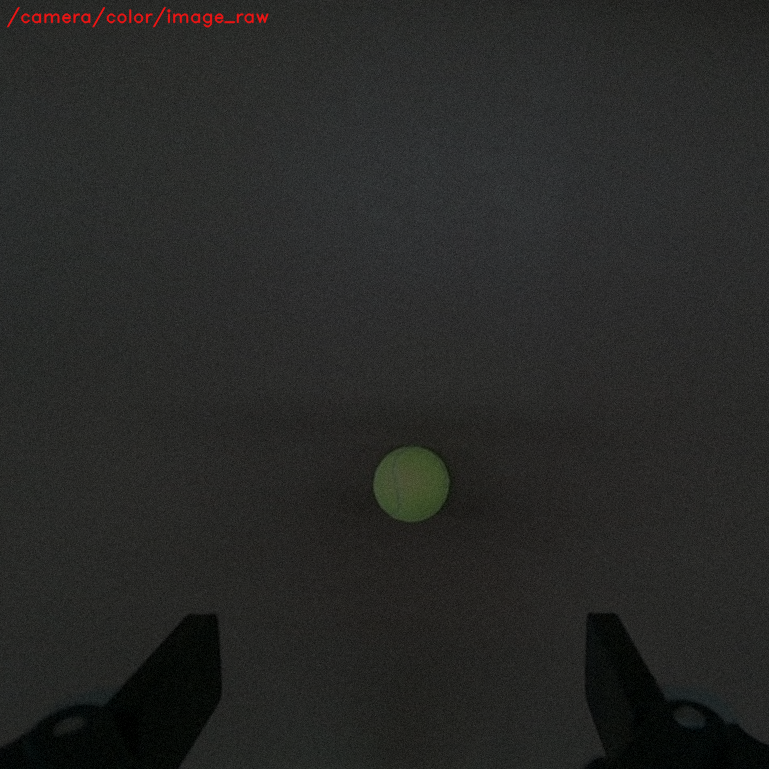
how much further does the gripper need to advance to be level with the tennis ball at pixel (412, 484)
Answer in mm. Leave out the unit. 336
